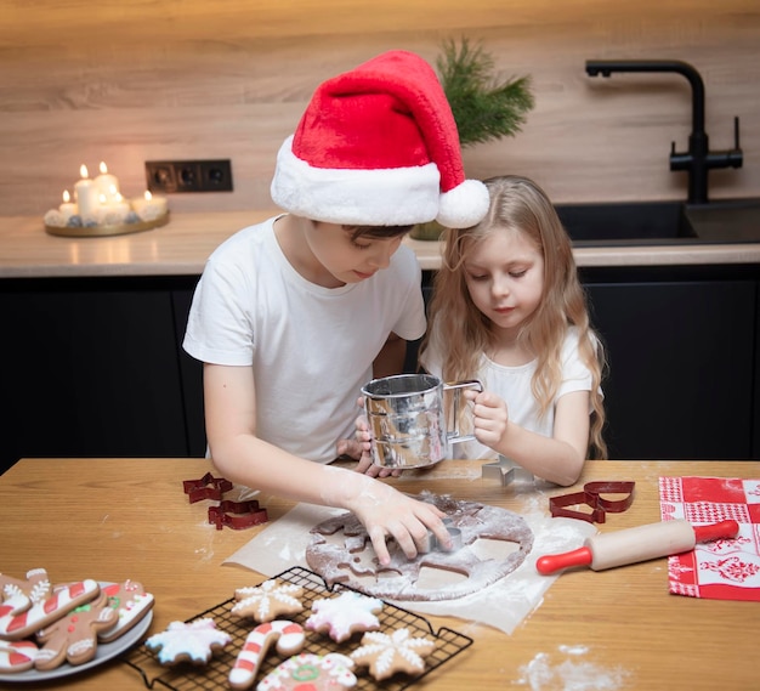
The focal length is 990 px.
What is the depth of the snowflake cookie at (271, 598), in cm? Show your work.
Edges: (231, 610), (303, 591)
Real span across the line of sight ≈ 7.0 cm
Apparent span = √((303 - 231)² + (610 - 591)²) = 74 px
Distance from the camera = focal length × real span / apparent span = 990 × 7.0 / 74 = 93.6 cm
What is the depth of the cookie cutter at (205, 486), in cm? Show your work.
Edges: (183, 489), (232, 484)
Real span across the line of sight ≈ 6.2 cm
Apparent span = √((232 - 183)² + (489 - 484)²) = 49 px
Distance from the camera = focal length × real span / apparent span = 990 × 6.2 / 49 = 125.3 cm
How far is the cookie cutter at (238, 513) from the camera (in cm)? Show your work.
Edges: (207, 515), (267, 514)
Real span across the line of sight ≈ 7.0 cm
Apparent span = √((267 - 207)² + (515 - 514)²) = 60 px
Distance from the camera = focal length × real span / apparent span = 990 × 7.0 / 60 = 115.5 cm
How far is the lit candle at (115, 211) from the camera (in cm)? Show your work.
Edges: (96, 209), (130, 209)
Real span across the line of sight ≈ 8.4 cm
Apparent span = 130 - 96 = 34 px
Distance from the camera = focal length × real span / apparent span = 990 × 8.4 / 34 = 244.6 cm
